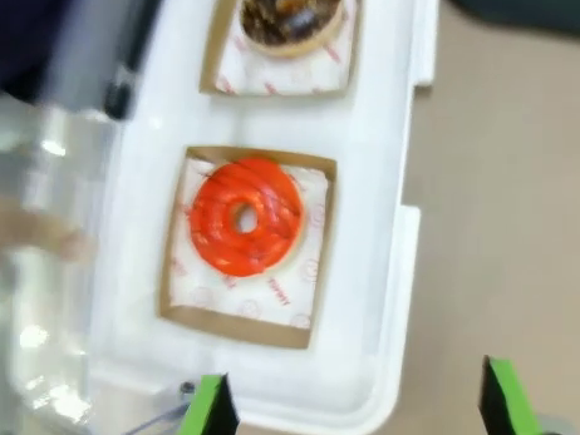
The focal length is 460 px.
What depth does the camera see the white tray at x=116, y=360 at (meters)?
0.382 m.

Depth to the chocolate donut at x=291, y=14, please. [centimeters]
36.5 cm.

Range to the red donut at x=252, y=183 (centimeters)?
34.1 cm.

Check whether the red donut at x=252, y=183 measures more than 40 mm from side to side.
Yes.

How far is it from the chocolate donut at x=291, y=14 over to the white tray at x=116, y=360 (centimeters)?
35.0 cm.

